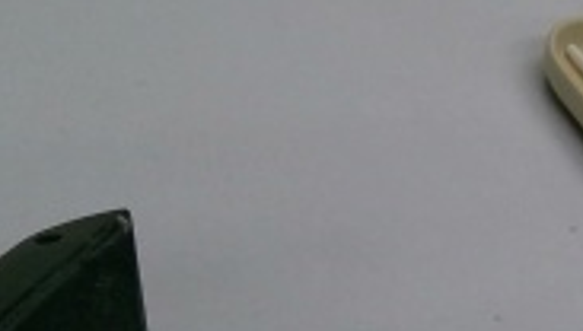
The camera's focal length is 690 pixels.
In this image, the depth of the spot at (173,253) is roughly 0.17 m.
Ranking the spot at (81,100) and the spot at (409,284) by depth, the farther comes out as the spot at (81,100).
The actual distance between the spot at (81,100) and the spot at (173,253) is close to 0.06 m.
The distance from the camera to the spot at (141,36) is 0.23 m.
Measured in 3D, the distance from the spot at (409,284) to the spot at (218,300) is 0.05 m.
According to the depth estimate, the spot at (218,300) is 0.16 m from the camera.
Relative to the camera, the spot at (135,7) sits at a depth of 0.24 m.
